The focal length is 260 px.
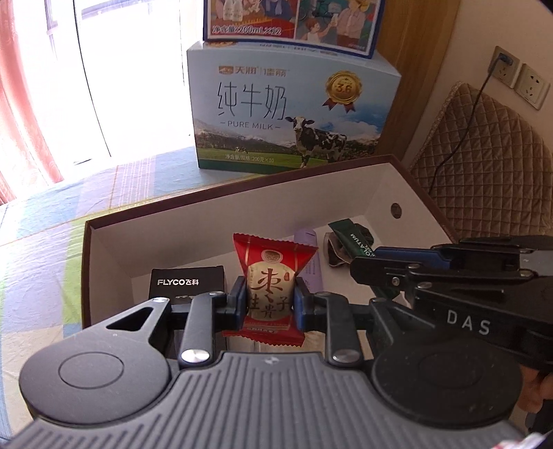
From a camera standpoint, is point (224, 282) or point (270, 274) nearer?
point (270, 274)

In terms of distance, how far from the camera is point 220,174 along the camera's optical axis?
1.330ft

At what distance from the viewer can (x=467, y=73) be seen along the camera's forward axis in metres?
0.444

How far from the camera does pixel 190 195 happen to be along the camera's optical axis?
0.221m

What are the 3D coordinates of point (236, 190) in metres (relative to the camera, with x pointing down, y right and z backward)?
(-0.028, -0.032, -0.235)

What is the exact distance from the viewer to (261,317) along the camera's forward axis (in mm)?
140

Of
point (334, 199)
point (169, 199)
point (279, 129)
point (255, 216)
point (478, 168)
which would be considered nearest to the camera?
point (169, 199)

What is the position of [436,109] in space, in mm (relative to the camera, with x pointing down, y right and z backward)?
(-323, 481, -589)

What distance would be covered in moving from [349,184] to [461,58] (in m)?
0.586

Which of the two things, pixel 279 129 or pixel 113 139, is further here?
pixel 113 139

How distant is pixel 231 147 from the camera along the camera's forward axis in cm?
37.2

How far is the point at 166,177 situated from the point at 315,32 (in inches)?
12.31

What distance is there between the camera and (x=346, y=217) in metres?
0.356

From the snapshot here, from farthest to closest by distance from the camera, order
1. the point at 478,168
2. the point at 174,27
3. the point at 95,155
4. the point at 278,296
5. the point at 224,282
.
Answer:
the point at 95,155 → the point at 174,27 → the point at 478,168 → the point at 224,282 → the point at 278,296

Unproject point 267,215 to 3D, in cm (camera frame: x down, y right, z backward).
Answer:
(-0.5, -0.4, -28.1)

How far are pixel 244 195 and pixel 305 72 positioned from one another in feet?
0.565

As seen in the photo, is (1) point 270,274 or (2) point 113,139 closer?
(1) point 270,274

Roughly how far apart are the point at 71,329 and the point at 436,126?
85.5 centimetres

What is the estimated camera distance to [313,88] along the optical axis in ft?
0.955

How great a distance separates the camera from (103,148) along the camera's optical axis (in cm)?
130.0

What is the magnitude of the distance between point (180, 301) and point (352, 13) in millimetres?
383

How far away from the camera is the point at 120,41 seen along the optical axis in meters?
0.901

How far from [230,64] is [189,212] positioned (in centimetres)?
19.0
